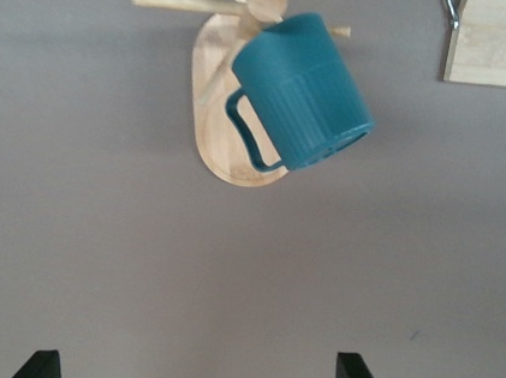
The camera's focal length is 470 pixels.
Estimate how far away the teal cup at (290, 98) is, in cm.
34.7
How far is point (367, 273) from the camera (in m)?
0.652
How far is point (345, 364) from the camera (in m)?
0.150
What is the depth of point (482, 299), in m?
0.666
